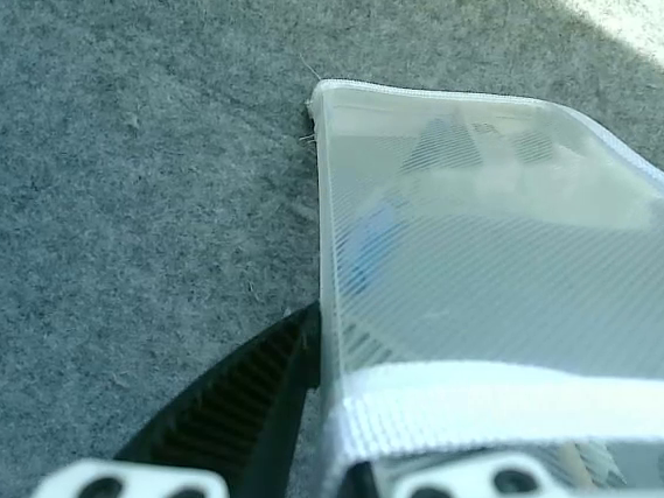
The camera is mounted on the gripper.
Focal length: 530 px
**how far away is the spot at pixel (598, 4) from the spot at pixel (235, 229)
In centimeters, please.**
About 21.7 cm.

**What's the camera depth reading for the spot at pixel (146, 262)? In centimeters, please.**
It's roughly 27.0 cm from the lens.

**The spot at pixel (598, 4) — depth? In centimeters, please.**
It's roughly 26.5 cm from the lens.

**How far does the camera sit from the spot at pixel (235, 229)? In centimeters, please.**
Somewhere near 27.0 cm.

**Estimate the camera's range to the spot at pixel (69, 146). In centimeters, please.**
The spot at pixel (69, 146) sits about 26.6 cm away.

